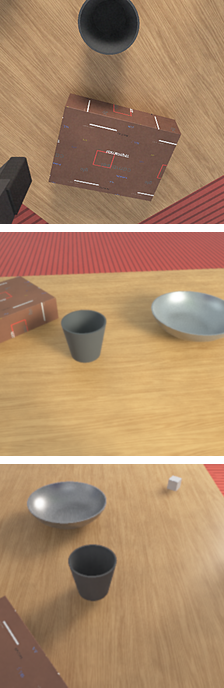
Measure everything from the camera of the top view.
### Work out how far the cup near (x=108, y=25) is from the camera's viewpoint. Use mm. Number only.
439

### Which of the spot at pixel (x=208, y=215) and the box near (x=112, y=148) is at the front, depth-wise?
box near (x=112, y=148)

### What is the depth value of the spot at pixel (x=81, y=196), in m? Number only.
0.612

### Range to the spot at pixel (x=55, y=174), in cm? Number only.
51.1

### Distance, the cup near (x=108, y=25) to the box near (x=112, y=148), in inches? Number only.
8.5

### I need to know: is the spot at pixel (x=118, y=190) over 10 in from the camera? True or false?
true

